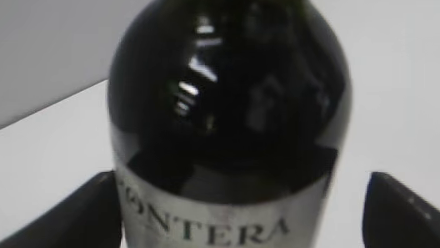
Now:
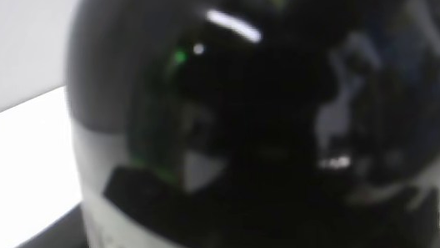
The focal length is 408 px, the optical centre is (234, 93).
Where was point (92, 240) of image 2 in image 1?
on the gripper
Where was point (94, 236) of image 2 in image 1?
on the gripper
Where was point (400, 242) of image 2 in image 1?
on the gripper
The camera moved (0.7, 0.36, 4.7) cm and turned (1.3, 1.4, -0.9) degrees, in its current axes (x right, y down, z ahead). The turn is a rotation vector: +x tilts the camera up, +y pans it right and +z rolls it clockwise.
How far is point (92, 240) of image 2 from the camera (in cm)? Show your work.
Match in image 1: it moves with the camera, so can't triangulate
Estimated depth ≈ 8.6 cm
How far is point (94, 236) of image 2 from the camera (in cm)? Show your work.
Match in image 1: it moves with the camera, so can't triangulate
Estimated depth ≈ 8.8 cm
